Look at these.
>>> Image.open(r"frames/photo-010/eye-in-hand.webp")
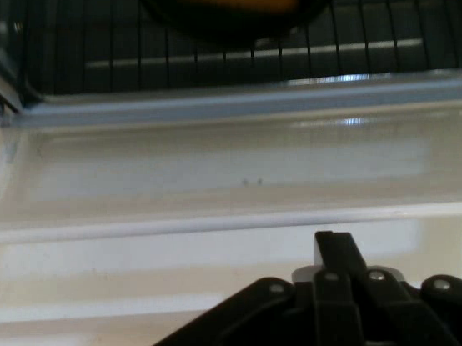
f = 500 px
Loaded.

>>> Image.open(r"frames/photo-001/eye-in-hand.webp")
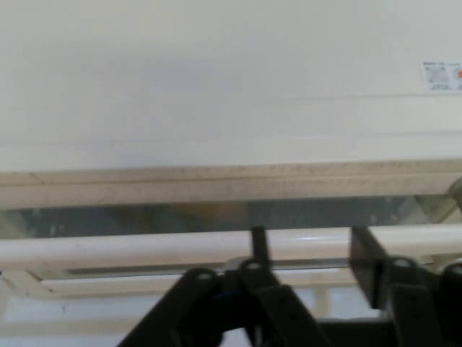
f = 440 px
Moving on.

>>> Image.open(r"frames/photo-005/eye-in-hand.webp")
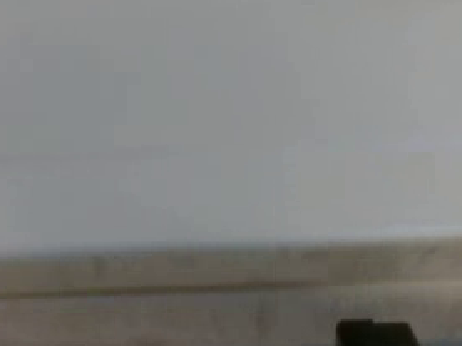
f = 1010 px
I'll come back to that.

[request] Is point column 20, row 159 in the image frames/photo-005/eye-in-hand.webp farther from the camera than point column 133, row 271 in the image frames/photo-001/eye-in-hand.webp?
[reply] no
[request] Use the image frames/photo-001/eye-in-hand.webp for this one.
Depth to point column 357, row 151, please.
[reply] about 29.5 centimeters
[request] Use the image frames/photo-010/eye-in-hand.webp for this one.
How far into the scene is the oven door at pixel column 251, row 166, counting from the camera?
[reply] about 44.7 centimeters
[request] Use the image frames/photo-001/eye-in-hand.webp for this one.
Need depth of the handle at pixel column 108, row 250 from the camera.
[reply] about 27.4 centimeters
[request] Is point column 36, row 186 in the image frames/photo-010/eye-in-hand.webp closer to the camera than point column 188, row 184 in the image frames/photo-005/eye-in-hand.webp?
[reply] no
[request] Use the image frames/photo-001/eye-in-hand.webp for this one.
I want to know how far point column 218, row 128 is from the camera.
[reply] about 30.1 centimeters
